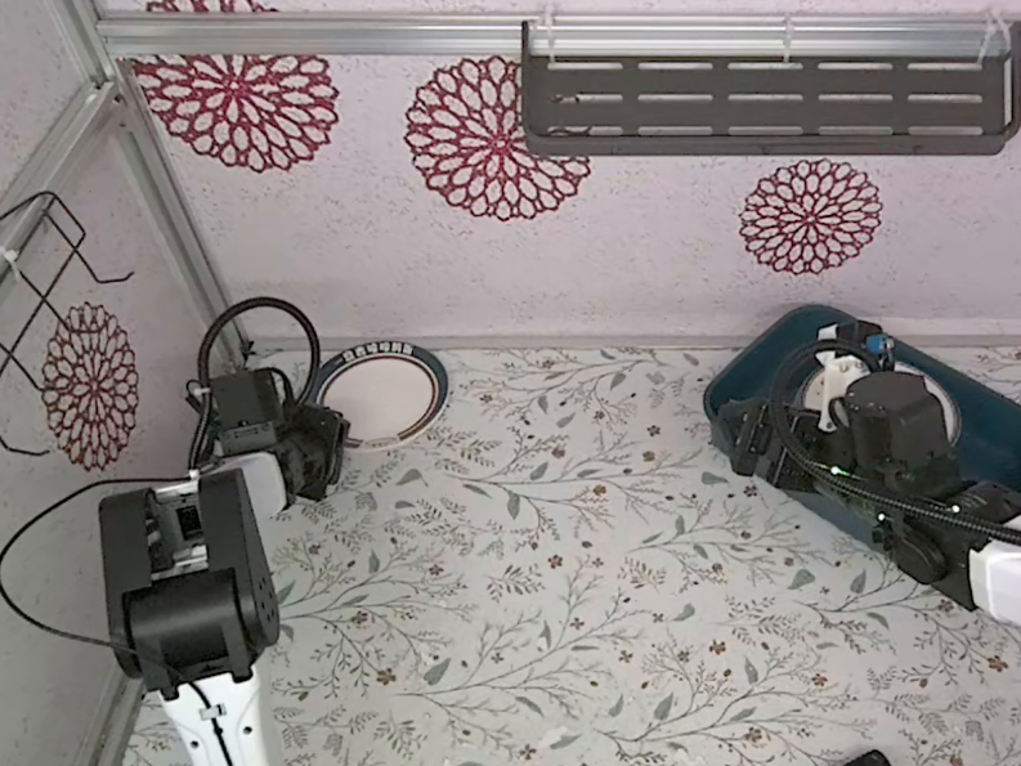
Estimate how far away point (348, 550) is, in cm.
104.7
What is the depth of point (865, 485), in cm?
72.2
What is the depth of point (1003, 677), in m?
0.954
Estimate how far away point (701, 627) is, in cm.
98.8
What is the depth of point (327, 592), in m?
1.015
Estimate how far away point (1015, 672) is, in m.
0.958
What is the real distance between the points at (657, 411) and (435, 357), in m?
0.293
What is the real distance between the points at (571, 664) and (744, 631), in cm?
18.1
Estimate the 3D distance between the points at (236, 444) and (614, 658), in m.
0.421
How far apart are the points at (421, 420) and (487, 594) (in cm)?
25.6
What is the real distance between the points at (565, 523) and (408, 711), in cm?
26.0
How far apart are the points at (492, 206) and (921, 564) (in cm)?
70.9
